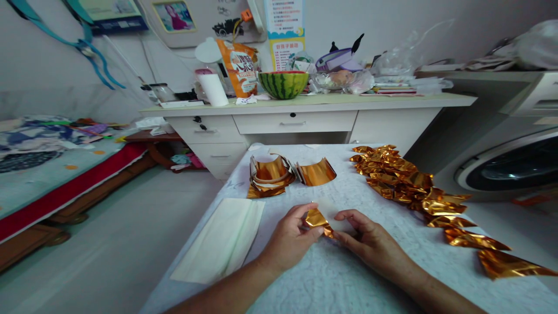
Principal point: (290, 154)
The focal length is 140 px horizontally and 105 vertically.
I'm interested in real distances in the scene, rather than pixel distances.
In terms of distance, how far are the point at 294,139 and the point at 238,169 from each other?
68.4 cm

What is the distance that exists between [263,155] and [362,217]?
1.361ft

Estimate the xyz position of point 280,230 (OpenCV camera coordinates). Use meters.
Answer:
(-0.017, 0.169, 0.228)

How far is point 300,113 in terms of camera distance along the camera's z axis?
1.773 ft

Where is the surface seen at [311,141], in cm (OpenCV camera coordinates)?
(16.9, -14.7, 110.4)

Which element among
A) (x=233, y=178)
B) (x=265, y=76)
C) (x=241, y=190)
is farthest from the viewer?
(x=265, y=76)

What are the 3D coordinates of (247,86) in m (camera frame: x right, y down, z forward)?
(-0.215, -0.452, 0.675)

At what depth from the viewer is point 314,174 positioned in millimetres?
418

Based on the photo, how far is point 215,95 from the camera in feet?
1.668

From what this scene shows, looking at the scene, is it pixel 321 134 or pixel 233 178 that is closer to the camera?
pixel 233 178

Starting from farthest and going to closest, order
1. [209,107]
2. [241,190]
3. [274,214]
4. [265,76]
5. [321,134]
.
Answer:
[321,134] > [209,107] > [265,76] > [241,190] > [274,214]

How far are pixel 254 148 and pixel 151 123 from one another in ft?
3.450

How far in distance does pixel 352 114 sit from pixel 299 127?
0.221 meters

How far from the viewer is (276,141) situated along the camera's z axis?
1.102m

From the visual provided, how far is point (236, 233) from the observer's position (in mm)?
282

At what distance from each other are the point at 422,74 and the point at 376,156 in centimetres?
69.1

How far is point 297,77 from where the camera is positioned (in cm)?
48.4

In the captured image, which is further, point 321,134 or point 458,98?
point 321,134

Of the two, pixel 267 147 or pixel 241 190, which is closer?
pixel 241 190

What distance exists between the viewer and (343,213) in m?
0.249

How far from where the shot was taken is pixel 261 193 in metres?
0.395

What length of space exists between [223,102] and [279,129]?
255 millimetres

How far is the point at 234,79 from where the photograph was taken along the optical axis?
624mm
